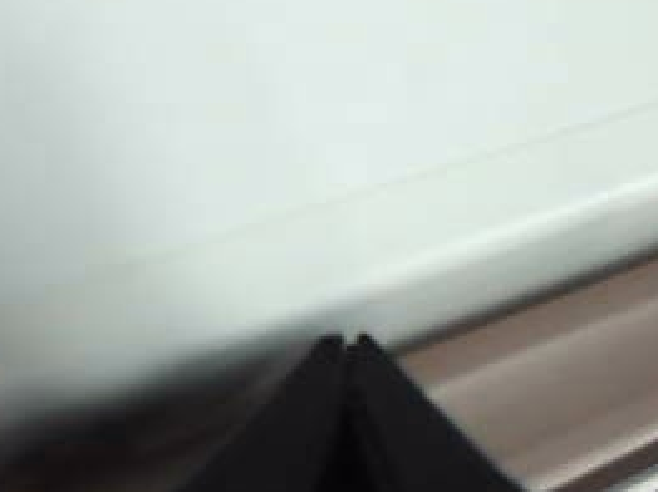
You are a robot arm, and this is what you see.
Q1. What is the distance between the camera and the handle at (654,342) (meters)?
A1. around 0.154 meters

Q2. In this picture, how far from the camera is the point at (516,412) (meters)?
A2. around 0.144 meters

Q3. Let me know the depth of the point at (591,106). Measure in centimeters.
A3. around 16.2 centimeters

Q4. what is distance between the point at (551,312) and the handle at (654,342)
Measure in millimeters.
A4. around 14 millimeters

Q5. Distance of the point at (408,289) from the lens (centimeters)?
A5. around 14.2 centimeters

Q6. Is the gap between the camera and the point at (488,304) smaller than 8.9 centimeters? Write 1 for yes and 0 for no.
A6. 0

